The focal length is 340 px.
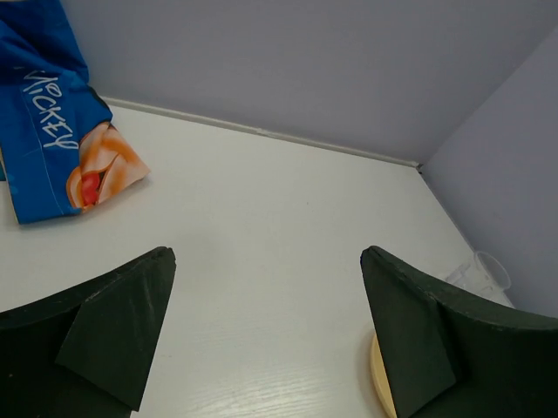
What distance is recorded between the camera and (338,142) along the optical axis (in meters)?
0.89

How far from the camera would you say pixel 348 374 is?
0.47m

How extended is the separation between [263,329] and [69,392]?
0.39 metres

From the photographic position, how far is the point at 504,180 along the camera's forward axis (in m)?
0.84

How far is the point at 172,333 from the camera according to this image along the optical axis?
0.40 metres

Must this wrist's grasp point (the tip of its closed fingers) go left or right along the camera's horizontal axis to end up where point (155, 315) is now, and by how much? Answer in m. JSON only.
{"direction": "left", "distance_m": 0.042}

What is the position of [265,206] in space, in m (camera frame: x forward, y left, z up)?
(0.609, 0.028, 0.013)

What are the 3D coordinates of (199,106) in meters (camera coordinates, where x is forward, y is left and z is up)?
(0.699, 0.169, 0.221)

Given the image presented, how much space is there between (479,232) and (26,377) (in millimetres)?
996

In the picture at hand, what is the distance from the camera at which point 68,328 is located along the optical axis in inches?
3.03

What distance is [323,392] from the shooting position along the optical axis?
43.2 centimetres

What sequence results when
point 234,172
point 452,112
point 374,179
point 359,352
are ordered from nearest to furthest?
1. point 359,352
2. point 234,172
3. point 374,179
4. point 452,112

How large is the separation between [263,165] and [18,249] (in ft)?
1.40

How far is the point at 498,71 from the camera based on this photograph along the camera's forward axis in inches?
32.85

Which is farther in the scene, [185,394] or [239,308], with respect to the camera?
[239,308]

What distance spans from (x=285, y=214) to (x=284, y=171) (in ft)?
0.40

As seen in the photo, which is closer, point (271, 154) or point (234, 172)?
point (234, 172)

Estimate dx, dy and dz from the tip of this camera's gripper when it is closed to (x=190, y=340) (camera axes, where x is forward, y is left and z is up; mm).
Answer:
(253, 102, -133)

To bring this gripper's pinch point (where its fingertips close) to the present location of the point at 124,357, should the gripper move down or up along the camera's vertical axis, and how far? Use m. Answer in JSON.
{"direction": "down", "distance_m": 0.028}

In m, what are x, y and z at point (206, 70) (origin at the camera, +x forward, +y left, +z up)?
(0.644, 0.143, 0.273)

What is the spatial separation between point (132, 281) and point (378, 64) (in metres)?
0.76

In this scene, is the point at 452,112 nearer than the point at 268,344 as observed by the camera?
No

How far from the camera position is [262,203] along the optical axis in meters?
0.61

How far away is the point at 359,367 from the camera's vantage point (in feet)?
1.57

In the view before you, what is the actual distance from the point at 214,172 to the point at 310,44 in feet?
1.03

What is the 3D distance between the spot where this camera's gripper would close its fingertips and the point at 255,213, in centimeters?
44.0

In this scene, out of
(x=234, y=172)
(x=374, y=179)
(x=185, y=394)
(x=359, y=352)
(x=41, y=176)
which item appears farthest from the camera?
(x=374, y=179)
